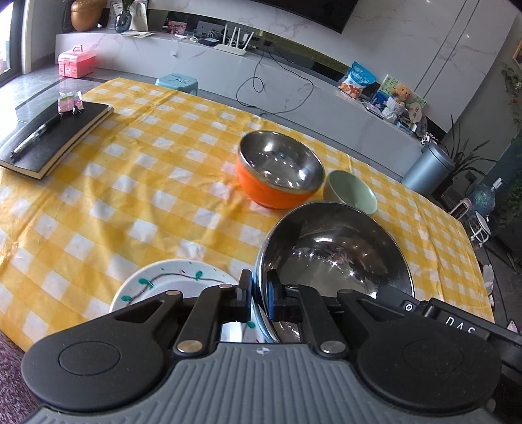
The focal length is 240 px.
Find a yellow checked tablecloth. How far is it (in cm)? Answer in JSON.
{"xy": [130, 195], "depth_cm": 27.0}
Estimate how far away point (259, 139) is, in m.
0.331
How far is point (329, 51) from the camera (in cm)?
125.8
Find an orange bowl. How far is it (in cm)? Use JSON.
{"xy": [277, 169], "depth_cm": 33.5}
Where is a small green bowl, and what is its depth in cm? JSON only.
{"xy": [352, 190], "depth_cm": 38.3}
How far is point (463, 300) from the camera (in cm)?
36.6
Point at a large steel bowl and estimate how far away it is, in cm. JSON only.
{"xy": [335, 250], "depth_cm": 19.1}
